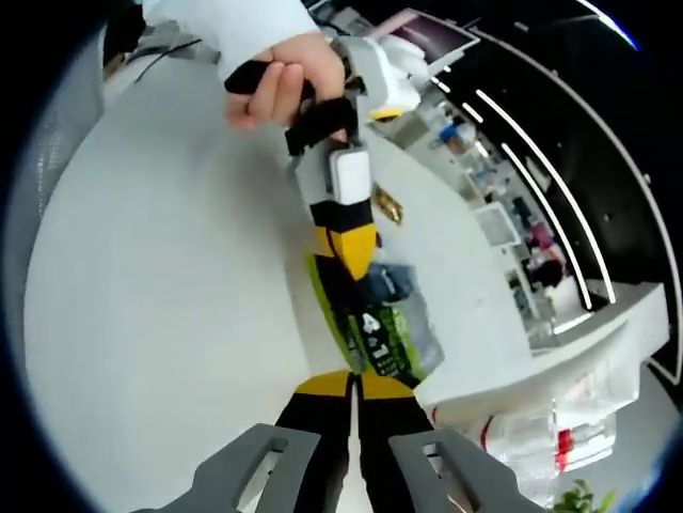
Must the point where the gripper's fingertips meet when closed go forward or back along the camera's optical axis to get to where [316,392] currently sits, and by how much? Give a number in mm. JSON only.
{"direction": "back", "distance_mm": 48}

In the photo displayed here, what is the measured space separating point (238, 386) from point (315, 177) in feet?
0.415

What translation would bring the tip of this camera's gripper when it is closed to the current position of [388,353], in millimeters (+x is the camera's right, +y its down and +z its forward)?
(14, 12, 42)

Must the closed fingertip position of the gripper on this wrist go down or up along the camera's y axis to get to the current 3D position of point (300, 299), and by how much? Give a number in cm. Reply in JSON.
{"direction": "up", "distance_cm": 3.4}

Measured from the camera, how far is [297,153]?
0.453 ft

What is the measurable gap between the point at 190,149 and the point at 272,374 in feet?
0.604

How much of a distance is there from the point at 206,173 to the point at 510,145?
15.052ft

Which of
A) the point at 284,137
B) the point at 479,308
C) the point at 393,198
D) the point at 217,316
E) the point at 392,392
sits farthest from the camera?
the point at 479,308

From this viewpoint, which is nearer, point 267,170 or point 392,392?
point 392,392

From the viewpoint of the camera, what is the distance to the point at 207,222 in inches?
4.86

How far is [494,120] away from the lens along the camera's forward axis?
116.42 inches

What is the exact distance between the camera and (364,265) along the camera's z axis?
0.167 metres

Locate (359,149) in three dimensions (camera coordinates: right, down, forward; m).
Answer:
(0.002, -0.066, 0.114)

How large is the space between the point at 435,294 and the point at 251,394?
0.813 ft

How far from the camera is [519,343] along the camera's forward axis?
22.35 inches

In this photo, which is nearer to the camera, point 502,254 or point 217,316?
point 217,316

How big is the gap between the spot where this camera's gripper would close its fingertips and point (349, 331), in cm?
3.5

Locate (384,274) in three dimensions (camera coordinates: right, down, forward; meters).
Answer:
(0.026, 0.006, 0.208)

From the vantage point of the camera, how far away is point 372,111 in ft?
0.413

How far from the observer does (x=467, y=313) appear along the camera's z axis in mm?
338

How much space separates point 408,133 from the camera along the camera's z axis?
2.832 m

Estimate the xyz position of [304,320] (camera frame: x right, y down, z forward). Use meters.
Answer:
(-0.034, 0.034, 0.143)

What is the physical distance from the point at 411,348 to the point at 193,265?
0.178 m

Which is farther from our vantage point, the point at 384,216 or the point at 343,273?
the point at 384,216

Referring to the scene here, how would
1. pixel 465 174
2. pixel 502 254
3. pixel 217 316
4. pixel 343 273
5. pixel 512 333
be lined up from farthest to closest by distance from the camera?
1. pixel 465 174
2. pixel 502 254
3. pixel 512 333
4. pixel 343 273
5. pixel 217 316

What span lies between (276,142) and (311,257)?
5.74 inches

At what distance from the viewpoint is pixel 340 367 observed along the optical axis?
0.144m
